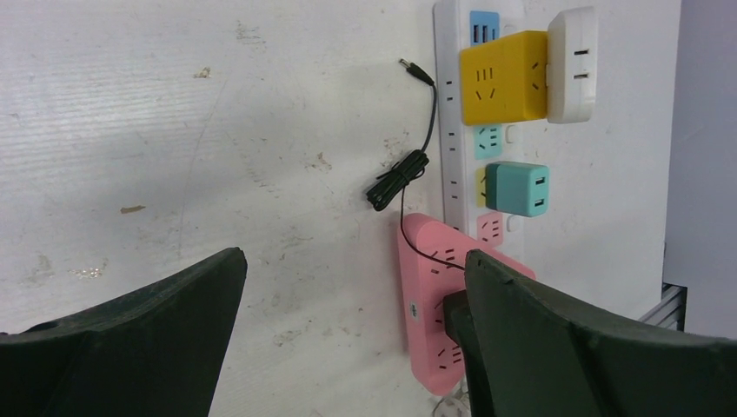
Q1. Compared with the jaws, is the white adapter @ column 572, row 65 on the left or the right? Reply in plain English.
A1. Relative to my fingers, the white adapter @ column 572, row 65 is on my right.

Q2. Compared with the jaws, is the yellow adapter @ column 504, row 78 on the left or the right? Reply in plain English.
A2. Relative to my fingers, the yellow adapter @ column 504, row 78 is on my right.

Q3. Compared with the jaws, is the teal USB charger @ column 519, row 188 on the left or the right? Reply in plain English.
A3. Relative to my fingers, the teal USB charger @ column 519, row 188 is on my right.

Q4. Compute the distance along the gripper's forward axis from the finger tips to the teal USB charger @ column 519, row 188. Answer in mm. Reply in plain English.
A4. Along where the gripper points, the separation between its tips and the teal USB charger @ column 519, row 188 is 125 mm.

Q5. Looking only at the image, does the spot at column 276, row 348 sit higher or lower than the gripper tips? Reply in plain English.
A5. In the image, the spot at column 276, row 348 appears lower than the gripper tips.

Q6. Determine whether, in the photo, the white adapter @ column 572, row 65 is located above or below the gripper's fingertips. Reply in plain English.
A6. The white adapter @ column 572, row 65 appears above the gripper's fingertips in the photo.

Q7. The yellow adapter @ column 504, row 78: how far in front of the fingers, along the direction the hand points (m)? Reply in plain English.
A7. The forward distance from the fingertips along the tool axis to the yellow adapter @ column 504, row 78 is 0.160 m.

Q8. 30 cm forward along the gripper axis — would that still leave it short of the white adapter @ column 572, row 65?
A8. nope

